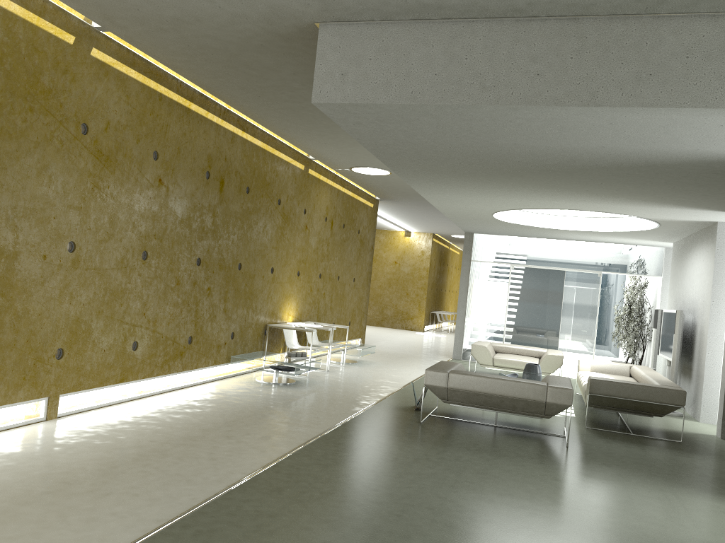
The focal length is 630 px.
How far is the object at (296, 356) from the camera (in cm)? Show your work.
Endpoints: (286, 356), (307, 353)
Real size ≈ 29.0 cm
Apparent size = √((307 − 286)² + (356 − 353)²) = 21 px
Depth = focal length × real size / apparent size = 630 × 29.0 / 21 = 870.0 cm
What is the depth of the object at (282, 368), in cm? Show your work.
Endpoints: (269, 367), (295, 369)
Real size ≈ 34.0 cm
Apparent size = √((295 − 269)² + (369 − 367)²) = 26 px
Depth = focal length × real size / apparent size = 630 × 34.0 / 26 = 823.8 cm
